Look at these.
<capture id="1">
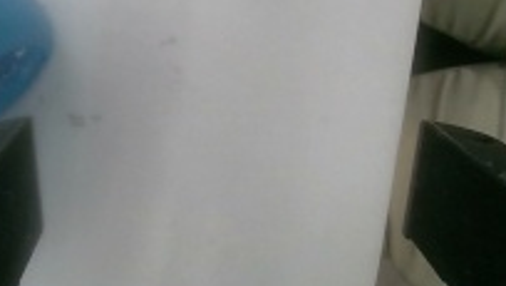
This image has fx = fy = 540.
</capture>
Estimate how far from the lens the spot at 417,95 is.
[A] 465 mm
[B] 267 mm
[A]
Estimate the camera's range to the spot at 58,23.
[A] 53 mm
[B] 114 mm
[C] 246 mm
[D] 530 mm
[C]
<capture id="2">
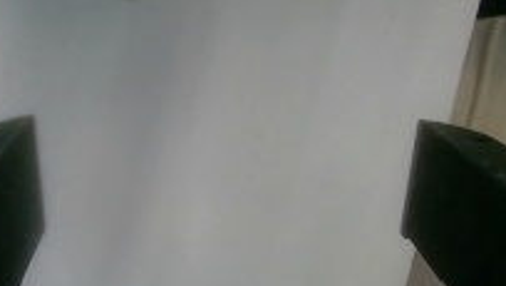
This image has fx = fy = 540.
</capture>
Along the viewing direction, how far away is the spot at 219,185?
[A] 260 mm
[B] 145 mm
[A]
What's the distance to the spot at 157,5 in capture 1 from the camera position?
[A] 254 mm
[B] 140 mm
[A]
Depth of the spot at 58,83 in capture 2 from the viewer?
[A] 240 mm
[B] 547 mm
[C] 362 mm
[A]
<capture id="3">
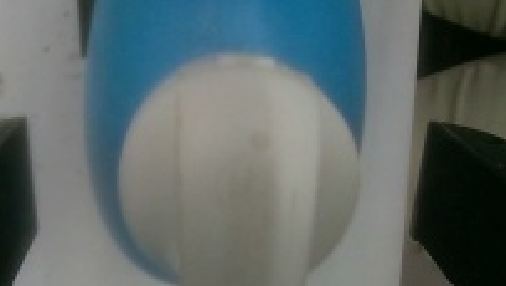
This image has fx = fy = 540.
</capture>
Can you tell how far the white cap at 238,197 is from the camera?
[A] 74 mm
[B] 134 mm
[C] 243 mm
[A]
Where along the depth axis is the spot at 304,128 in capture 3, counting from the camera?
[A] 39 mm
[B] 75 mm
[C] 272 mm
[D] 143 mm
[B]
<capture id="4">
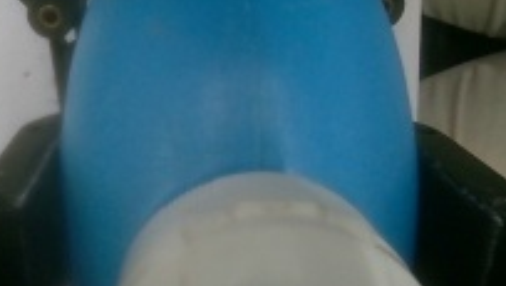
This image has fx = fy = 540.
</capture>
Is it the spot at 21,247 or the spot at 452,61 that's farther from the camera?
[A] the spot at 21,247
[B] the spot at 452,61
[B]
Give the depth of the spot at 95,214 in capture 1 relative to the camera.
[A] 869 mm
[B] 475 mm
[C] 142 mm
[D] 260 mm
[D]
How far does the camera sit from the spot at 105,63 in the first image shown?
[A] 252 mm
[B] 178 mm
[A]
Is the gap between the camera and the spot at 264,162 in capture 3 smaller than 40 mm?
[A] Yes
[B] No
[B]
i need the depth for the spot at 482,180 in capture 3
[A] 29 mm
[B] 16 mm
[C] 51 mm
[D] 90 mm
[D]
